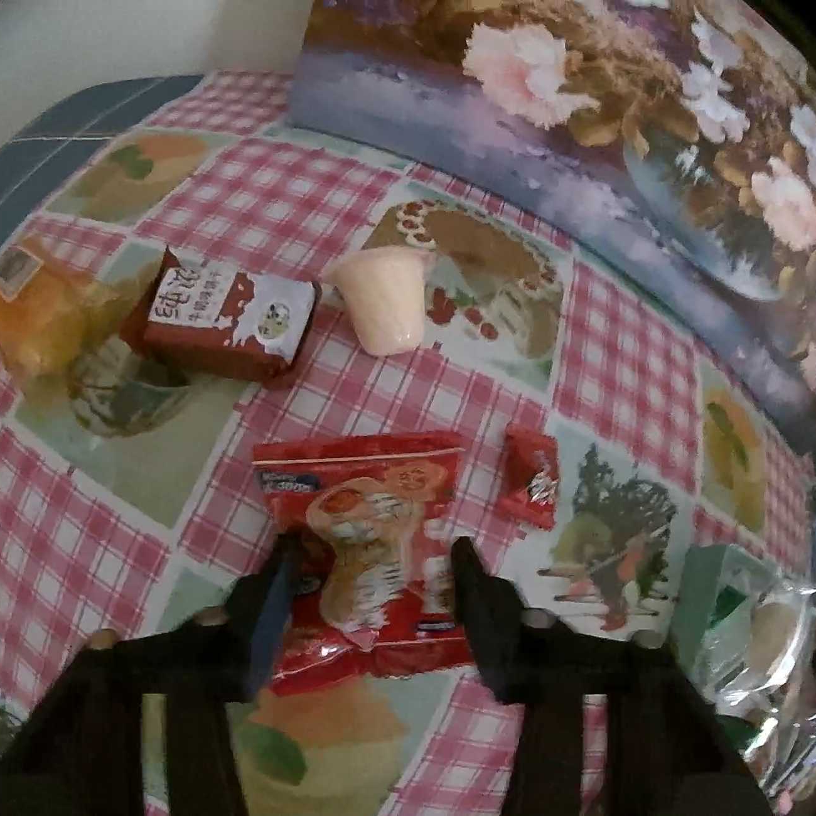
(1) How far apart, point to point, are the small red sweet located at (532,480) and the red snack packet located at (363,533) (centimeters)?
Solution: 7.9 cm
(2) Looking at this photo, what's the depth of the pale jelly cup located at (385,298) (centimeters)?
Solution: 14.3 cm
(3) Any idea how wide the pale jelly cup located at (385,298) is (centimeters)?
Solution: 3.6 cm
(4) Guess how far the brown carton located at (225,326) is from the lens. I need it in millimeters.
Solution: 135 mm
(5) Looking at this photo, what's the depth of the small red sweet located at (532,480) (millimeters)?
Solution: 148 mm
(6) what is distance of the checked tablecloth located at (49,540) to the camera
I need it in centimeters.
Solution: 12.2 cm
